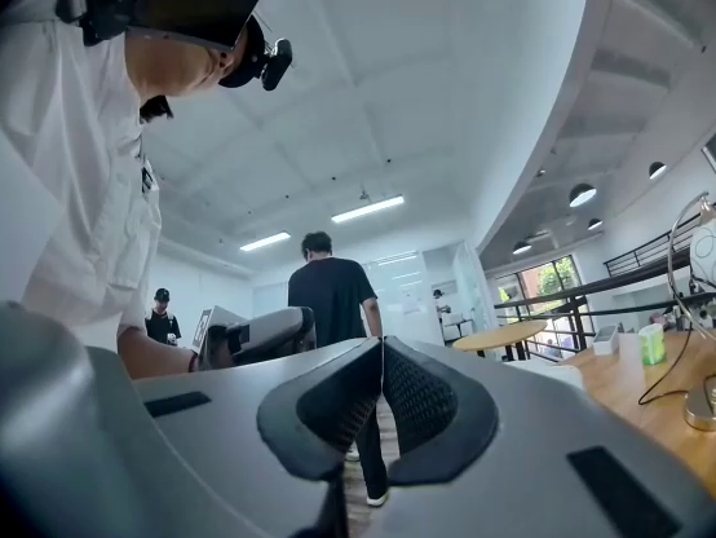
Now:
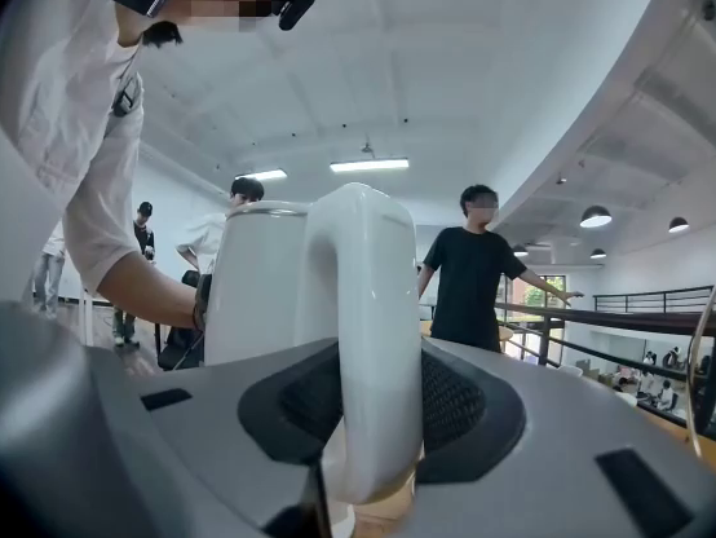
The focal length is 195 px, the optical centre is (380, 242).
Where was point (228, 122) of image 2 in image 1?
[221, 196]
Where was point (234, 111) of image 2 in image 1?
[226, 185]
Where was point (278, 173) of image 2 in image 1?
[282, 236]
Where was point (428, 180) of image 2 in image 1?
[425, 209]
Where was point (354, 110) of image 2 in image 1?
[341, 162]
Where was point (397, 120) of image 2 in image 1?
[381, 163]
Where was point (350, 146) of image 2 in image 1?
[346, 196]
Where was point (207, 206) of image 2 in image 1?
[215, 281]
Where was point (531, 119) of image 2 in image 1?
[504, 133]
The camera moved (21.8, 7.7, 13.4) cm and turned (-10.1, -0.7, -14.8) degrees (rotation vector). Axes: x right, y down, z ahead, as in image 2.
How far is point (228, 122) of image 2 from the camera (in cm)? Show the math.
Same point in image 1: (221, 196)
Lens distortion: too large to triangulate
Depth by eye ~ 288.9 cm
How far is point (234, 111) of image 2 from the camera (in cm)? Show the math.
Same point in image 1: (226, 185)
Lens distortion: too large to triangulate
Depth by eye ~ 268.0 cm
